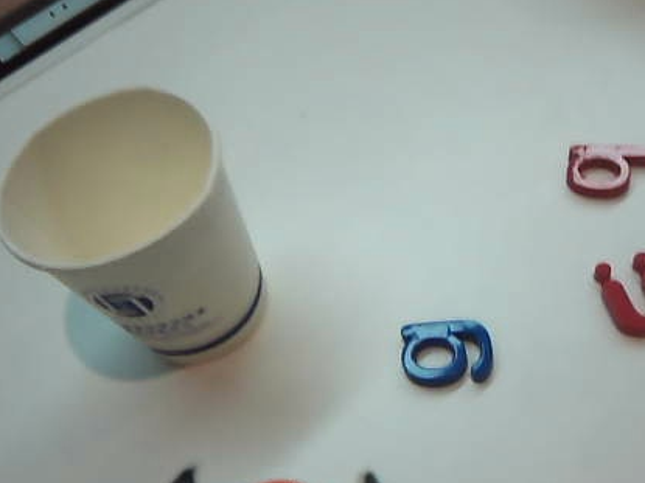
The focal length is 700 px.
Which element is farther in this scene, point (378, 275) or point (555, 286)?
point (378, 275)

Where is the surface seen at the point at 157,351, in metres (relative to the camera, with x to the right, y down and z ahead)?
(-0.062, 0.041, 0.270)

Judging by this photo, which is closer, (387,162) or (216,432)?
(216,432)

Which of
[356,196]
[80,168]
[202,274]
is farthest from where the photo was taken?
[356,196]

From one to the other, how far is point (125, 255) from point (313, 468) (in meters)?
0.099

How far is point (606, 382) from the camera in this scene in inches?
9.23

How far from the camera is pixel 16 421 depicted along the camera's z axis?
282mm

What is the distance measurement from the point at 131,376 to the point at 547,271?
0.165 metres

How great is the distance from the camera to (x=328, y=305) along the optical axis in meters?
0.277

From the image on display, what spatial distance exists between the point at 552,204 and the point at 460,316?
0.061 metres

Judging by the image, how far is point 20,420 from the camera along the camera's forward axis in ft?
0.925

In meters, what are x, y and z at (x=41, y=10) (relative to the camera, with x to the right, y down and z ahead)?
(-0.176, -0.146, 0.447)

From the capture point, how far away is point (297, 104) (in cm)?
34.4

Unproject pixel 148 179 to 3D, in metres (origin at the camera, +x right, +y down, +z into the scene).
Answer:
(-0.064, -0.023, 0.261)

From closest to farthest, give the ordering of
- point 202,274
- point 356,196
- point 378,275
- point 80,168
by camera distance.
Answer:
point 202,274
point 80,168
point 378,275
point 356,196

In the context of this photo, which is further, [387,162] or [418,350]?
[387,162]

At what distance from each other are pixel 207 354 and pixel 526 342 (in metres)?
0.117

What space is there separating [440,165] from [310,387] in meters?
0.111

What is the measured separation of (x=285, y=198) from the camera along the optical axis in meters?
0.313

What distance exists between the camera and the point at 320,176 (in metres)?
0.315

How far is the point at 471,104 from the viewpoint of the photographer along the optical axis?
317mm

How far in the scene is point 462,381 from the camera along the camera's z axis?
24.7 centimetres

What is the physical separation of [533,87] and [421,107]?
51mm
